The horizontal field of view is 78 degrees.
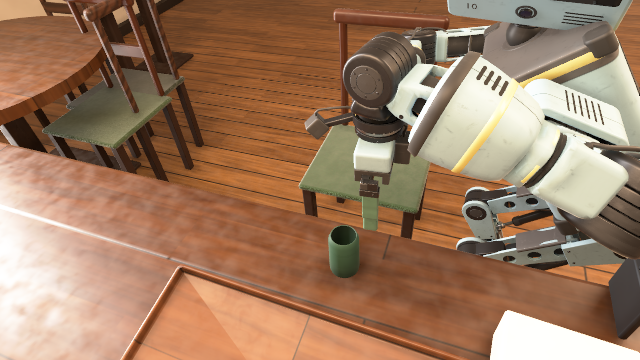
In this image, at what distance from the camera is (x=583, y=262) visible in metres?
1.037

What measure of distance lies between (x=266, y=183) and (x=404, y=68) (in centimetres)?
174.9

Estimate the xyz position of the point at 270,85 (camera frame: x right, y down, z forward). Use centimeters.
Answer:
(-36.7, -70.2, 293.4)

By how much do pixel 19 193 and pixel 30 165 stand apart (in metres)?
0.122

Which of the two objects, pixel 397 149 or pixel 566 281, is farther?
pixel 566 281

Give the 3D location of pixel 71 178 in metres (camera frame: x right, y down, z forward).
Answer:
(-0.685, -0.004, 1.090)

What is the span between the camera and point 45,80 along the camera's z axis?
153.9 centimetres

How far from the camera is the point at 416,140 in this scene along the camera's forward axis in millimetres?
436

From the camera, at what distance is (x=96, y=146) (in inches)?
84.95

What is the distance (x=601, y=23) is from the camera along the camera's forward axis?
0.705 meters

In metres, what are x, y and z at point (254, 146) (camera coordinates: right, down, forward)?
(-0.398, -0.203, 2.399)

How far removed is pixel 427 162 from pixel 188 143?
1570 mm

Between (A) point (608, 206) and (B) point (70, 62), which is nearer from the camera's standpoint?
(A) point (608, 206)

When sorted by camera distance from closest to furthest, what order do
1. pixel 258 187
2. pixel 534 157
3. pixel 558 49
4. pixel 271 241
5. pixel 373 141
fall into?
pixel 534 157 < pixel 373 141 < pixel 558 49 < pixel 271 241 < pixel 258 187

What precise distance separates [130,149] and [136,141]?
0.619 ft

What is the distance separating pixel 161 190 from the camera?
40.58 inches

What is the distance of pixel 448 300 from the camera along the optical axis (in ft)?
2.467

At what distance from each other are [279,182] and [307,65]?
53.23 inches

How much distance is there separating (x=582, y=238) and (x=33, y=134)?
7.712 feet

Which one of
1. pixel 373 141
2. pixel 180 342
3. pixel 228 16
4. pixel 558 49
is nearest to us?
pixel 373 141

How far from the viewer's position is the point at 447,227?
1.848m

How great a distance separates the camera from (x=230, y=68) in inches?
125.05

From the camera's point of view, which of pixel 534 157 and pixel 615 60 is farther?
pixel 615 60
